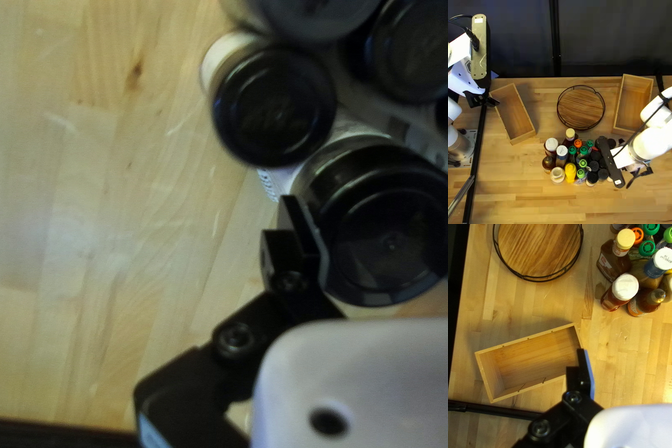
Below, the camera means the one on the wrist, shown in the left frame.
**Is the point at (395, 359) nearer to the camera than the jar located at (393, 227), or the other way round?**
Pretty sure it's the point at (395, 359).

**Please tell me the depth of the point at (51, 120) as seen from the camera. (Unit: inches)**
Depth: 9.8 inches.

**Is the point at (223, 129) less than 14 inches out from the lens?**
yes

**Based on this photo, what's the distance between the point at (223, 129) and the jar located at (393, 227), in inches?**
I'd say 2.6 inches.

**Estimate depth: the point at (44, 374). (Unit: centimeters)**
Roughly 33.9 centimeters.

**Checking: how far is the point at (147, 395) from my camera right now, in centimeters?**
It's roughly 9.8 centimeters from the lens.

